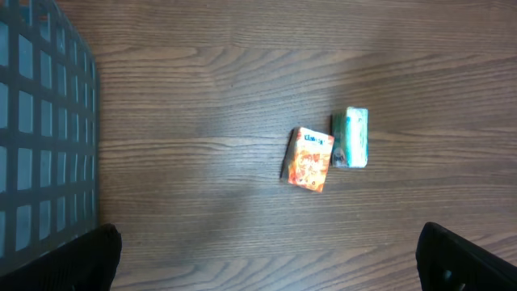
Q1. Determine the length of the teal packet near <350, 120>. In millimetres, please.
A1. around 74 mm

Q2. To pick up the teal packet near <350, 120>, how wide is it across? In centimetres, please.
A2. around 4.0 cm

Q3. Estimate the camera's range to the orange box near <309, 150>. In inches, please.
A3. around 13.2 in

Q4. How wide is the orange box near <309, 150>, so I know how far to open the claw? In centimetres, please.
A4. around 5.6 cm

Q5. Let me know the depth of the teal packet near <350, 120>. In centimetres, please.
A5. around 32.4 cm

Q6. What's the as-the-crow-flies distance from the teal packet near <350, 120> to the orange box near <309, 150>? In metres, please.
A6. around 0.062 m

